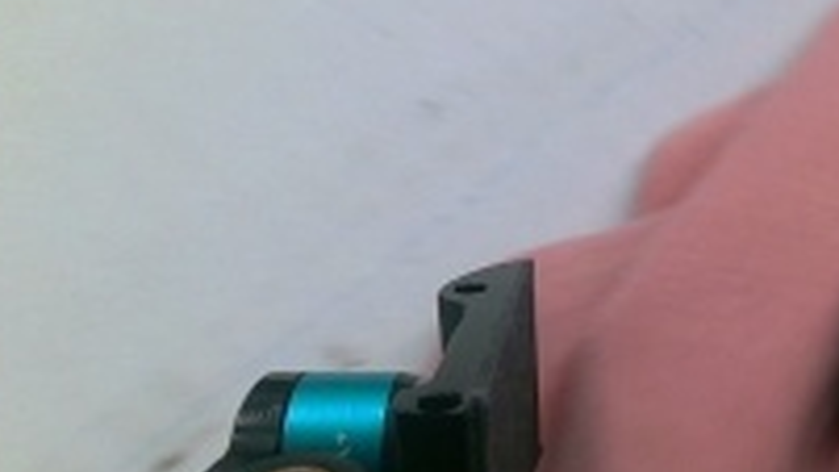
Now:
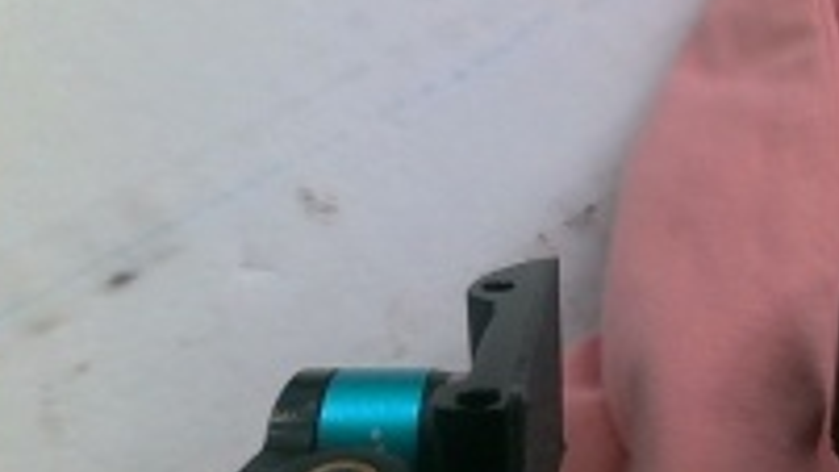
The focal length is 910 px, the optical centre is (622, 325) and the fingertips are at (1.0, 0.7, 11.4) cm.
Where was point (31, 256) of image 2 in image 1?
[84, 449]
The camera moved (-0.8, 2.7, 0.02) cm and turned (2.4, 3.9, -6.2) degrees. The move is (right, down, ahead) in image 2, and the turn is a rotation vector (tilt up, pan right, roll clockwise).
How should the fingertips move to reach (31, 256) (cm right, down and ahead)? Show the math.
Same point in image 1: (84, 449)
Lens distortion: small
Corrected for the turn = (84, 449) rotated by (-2.4, -3.9, 6.2) degrees = (-20, 429)
Parallax in y = 429 − 256 = 173 px
Pixels from centre = 429 − 325 = 104 px
Depth = (focal length × move down − pixels from centre × move ahead) ÷ parallax = (910 × 2.7 − 104 × 0.02) ÷ 173 = (2457 − 2.08) ÷ 173 = 2454.92 ÷ 173 = 14.2 cm
Right of the camera = (x − centre x) × depth ÷ focal length = (31 − 622) × 14.2 ÷ 910 = -9.2 cm
Down from the camera = (y − centre y) × depth ÷ focal length = (256 − 325) × 14.2 ÷ 910 = -1.1 cm
Offset = (right, down, depth) − fingertips = (-9.2, -1.1, 14.2) − (1.0, 0.7, 11.4) = (-10.2, -1.8, 2.8) cm
Between the fingers? no
